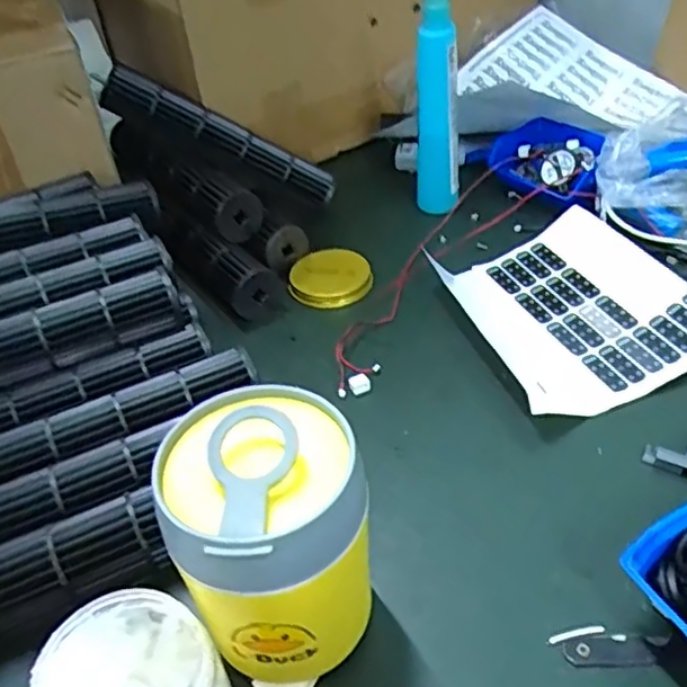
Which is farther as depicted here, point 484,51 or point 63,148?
point 484,51

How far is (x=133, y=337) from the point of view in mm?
503

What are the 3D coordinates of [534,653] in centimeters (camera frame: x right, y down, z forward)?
(9.8, 15.9, 35.6)

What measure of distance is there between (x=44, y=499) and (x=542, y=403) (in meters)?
0.316

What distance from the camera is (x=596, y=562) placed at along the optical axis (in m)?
0.392

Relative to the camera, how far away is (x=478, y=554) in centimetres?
40.4

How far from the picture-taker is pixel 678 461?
1.410ft

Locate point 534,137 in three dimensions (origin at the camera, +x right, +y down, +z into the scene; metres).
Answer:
(0.202, -0.218, 0.739)

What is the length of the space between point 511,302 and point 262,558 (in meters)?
0.370

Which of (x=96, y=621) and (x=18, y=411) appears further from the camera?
(x=18, y=411)

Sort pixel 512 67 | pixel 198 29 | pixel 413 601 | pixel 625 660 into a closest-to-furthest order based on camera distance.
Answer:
1. pixel 625 660
2. pixel 413 601
3. pixel 198 29
4. pixel 512 67

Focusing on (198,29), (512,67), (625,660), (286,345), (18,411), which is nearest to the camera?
(625,660)

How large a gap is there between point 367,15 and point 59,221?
15.50 inches

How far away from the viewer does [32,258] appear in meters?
0.549

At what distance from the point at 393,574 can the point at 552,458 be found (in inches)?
5.34

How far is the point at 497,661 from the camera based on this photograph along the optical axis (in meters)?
0.355

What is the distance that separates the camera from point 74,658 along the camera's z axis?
0.301 m

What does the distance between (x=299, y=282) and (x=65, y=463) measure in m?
0.259

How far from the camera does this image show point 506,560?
401 mm

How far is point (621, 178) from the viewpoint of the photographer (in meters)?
0.592

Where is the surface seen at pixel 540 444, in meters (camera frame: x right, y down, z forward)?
(0.131, 0.067, 0.464)

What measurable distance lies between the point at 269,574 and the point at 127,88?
54.8 centimetres

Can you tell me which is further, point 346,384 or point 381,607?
point 346,384
